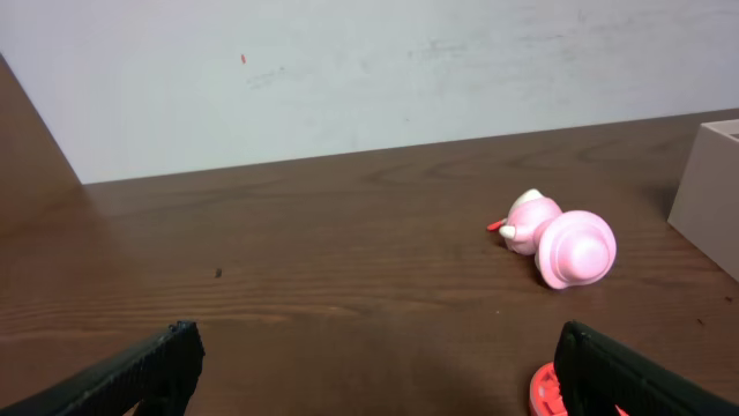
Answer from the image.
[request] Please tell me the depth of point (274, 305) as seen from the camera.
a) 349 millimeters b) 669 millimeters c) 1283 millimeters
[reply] a)
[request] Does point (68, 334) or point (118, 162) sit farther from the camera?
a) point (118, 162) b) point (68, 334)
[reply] a)
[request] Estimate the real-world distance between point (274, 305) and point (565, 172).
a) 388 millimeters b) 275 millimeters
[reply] a)
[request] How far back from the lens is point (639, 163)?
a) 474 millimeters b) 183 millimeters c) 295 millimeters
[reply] a)
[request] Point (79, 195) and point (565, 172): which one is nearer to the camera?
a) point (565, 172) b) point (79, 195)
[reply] a)
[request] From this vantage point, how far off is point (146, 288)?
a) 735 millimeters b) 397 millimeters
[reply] b)
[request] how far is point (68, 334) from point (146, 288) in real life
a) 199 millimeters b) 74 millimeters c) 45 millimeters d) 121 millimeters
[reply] b)
